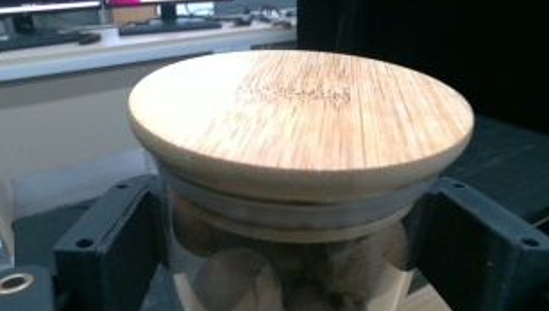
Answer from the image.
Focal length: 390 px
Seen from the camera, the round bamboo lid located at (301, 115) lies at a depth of 72mm.
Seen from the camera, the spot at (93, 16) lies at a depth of 1607mm.
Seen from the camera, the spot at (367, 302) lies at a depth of 78mm.
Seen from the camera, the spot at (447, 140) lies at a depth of 67mm.
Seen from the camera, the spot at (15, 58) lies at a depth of 1254mm.
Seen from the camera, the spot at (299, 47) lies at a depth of 1576mm.
